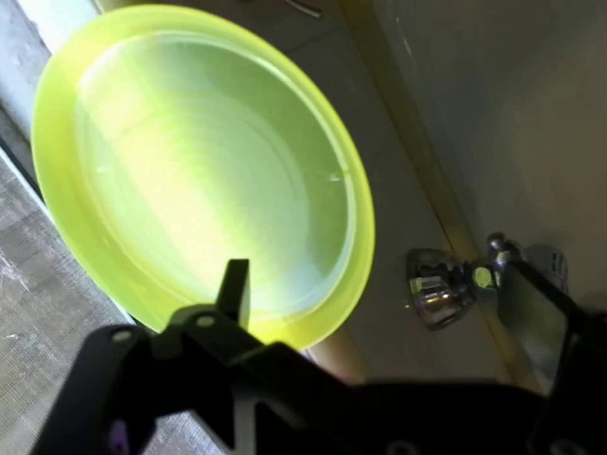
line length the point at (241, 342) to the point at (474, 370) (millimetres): 410
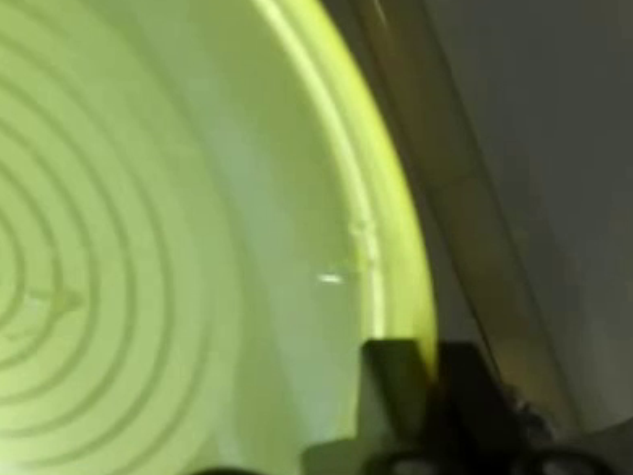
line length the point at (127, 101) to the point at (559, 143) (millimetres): 475
